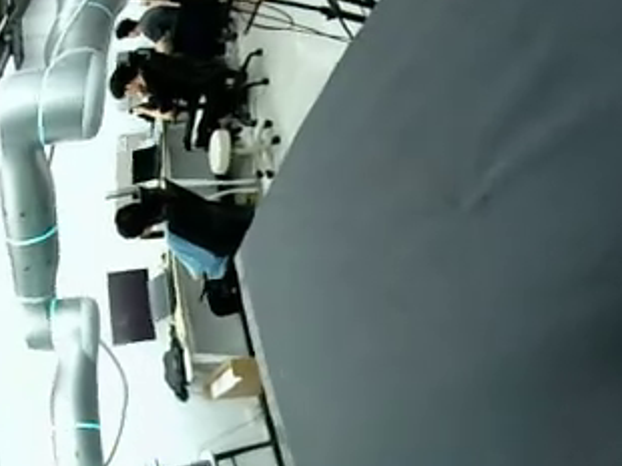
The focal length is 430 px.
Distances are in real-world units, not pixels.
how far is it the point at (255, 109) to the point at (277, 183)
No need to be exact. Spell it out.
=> two hundred seventy-four centimetres
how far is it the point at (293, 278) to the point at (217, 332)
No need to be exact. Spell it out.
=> two hundred thirty-two centimetres
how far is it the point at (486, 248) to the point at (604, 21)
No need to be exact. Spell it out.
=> twenty-seven centimetres
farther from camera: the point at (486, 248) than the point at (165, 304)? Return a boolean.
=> false
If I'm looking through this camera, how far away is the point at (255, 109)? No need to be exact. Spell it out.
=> three hundred forty-seven centimetres
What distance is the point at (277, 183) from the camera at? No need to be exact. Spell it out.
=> ninety-four centimetres
